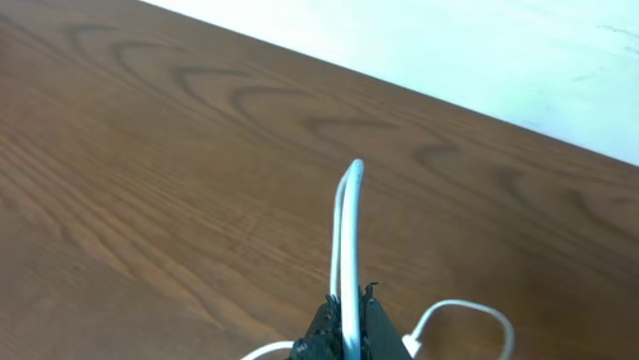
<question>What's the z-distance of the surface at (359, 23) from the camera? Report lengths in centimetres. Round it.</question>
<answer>Around 48cm.</answer>
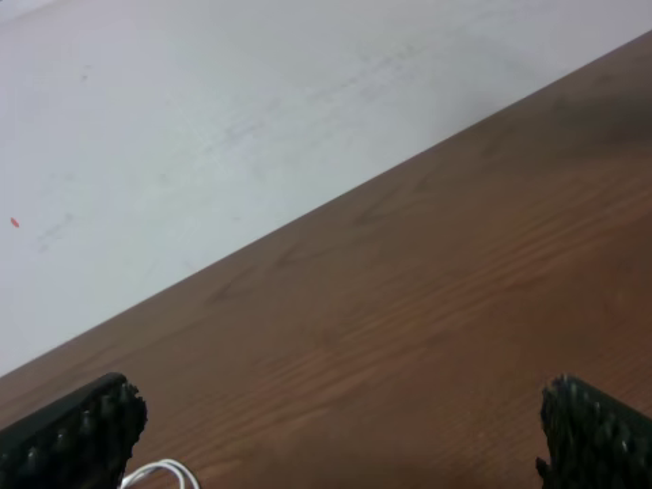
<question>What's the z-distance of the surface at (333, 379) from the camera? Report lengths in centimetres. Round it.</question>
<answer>Around 35cm.</answer>
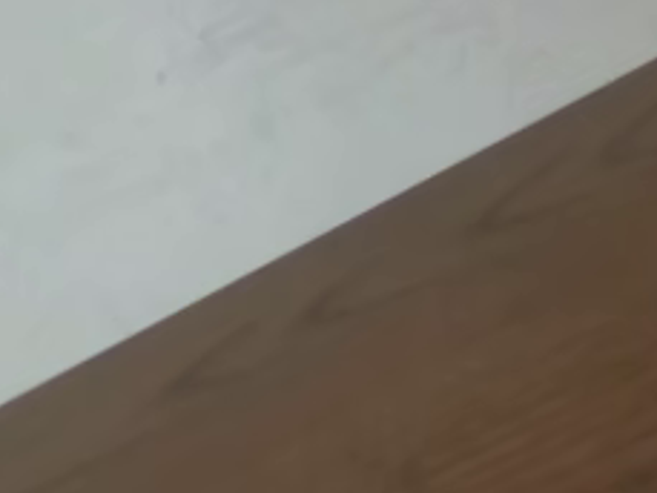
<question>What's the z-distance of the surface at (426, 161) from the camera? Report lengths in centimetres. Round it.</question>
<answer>Around 65cm.</answer>
